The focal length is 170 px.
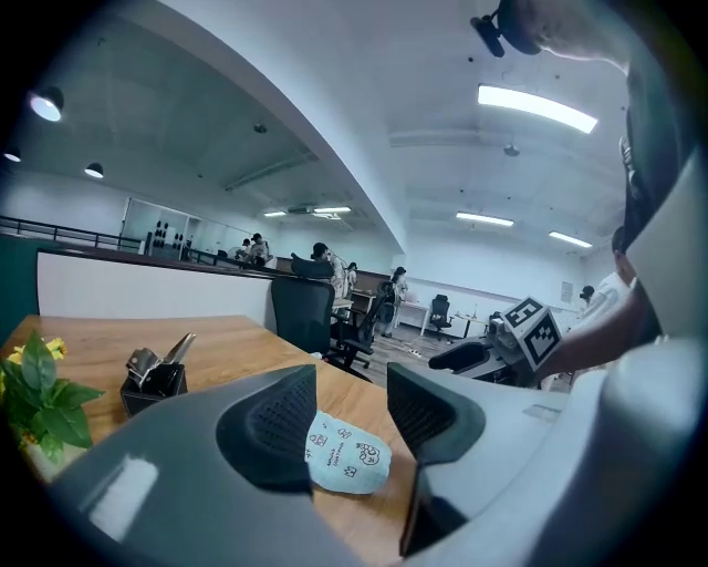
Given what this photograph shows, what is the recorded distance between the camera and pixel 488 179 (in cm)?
231.5

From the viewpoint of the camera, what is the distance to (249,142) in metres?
2.401

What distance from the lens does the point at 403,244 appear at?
408.4cm

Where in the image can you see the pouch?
(349, 455)

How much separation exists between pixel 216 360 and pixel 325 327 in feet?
2.902

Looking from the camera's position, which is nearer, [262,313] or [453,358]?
[453,358]

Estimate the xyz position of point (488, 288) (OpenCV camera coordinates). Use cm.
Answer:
(339.1, 16.7, 357.1)

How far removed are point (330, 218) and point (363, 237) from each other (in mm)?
1198

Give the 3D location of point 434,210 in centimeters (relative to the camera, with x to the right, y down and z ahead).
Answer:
(207.3, -185.0, 391.9)

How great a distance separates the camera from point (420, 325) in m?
4.015

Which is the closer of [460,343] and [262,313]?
[460,343]

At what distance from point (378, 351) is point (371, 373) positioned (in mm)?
748

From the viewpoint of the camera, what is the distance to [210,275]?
2.059 ft

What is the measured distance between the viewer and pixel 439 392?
0.054 metres

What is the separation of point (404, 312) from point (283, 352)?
156.97 inches

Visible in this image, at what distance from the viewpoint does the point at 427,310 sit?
383.4 centimetres

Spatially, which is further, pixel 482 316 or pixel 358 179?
pixel 482 316

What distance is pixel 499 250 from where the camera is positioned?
3.546 m
